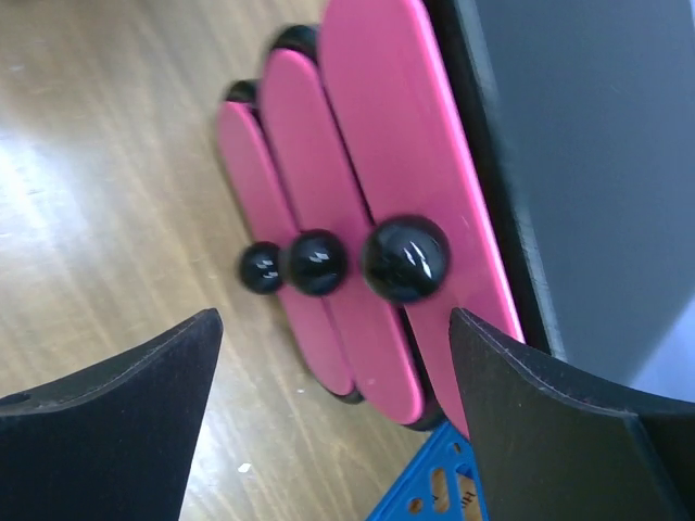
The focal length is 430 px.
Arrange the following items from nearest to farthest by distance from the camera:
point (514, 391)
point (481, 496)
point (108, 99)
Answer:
point (514, 391) < point (108, 99) < point (481, 496)

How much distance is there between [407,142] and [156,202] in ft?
0.545

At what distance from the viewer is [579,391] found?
0.251 ft

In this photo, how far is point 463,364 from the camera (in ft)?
0.437

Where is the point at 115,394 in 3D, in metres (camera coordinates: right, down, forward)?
(-0.046, 0.026, 0.083)

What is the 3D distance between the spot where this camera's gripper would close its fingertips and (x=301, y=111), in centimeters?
8.8

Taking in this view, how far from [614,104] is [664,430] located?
0.155 m

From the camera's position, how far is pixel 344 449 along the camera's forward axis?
1.004 ft

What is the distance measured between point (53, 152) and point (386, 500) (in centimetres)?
31.4

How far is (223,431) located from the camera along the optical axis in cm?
25.6

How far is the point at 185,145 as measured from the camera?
250 mm

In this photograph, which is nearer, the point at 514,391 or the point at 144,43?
the point at 514,391

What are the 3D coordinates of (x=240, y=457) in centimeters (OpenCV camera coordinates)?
(-6.8, 12.0, 26.2)

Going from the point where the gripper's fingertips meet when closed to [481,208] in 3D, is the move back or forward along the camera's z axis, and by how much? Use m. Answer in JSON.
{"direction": "back", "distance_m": 0.024}

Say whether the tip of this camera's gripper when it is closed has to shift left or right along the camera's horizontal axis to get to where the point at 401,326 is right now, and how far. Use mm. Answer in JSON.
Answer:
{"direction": "right", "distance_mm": 28}

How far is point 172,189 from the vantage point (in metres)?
0.245

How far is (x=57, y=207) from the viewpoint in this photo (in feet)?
0.698

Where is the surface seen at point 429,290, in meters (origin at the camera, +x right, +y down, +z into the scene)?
(0.025, 0.009, 0.136)

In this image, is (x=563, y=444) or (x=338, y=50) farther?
(x=338, y=50)

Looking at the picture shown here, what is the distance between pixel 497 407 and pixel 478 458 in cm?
2.7

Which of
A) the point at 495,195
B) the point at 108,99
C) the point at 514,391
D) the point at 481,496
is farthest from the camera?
the point at 481,496

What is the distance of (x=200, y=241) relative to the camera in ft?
0.832

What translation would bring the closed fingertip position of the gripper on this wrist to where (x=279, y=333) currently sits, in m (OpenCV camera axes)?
(-0.041, 0.027, 0.132)

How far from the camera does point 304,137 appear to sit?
7.16 inches

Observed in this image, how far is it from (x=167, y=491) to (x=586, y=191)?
159 mm

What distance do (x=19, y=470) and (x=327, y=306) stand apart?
169 millimetres

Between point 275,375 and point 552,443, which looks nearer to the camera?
point 552,443
